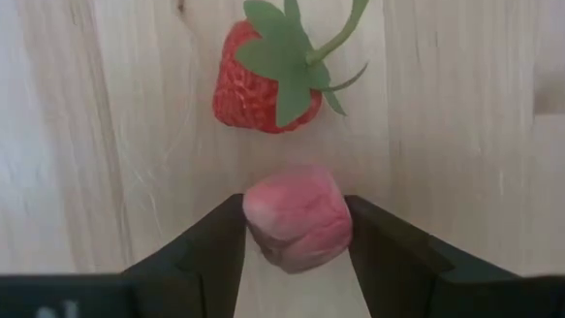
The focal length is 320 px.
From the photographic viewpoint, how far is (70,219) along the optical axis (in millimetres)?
114

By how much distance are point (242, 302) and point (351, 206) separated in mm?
56

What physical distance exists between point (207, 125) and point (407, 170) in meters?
0.070

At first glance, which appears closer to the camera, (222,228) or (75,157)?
(222,228)

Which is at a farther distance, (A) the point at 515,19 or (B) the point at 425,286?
(A) the point at 515,19

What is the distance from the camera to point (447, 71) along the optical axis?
0.104 metres

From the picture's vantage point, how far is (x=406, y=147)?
0.107 metres

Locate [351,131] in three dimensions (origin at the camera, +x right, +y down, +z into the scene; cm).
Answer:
(2.3, -0.9, 10.7)

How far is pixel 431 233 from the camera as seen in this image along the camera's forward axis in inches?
4.36

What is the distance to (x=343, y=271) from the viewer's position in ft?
0.372

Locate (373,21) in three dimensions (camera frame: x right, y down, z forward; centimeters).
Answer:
(2.9, -4.4, 10.3)

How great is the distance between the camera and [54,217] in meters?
0.114

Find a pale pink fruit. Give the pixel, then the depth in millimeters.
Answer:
[298,229], 92 millimeters

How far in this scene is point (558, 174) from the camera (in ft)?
0.352

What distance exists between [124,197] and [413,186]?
0.337 feet

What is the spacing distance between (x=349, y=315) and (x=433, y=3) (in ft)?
0.363

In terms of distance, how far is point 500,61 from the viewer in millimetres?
103
